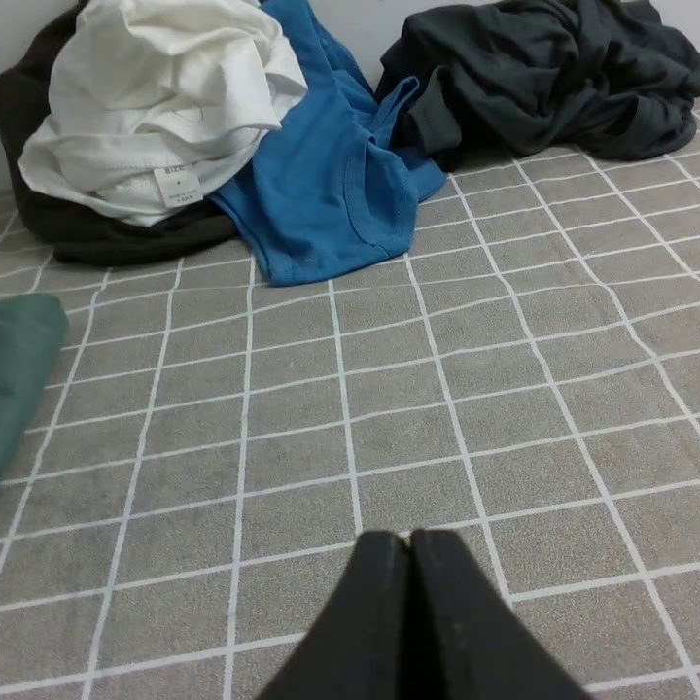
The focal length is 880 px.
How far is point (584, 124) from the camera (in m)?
0.640
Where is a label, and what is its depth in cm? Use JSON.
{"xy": [178, 178], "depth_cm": 59.0}
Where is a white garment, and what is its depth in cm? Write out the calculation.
Position in the image: (178, 81)
Edge pixels: (55, 63), (261, 138)
Span in the image = sqrt((261 - 55)**2 + (138 - 63)**2) = 219 px
Physical span ~ 15.6 cm
Depth = focal length * physical span / span in the image = 880 * 15.6 / 219 = 62.7 cm
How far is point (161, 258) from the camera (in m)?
0.597
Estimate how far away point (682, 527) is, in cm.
33.4
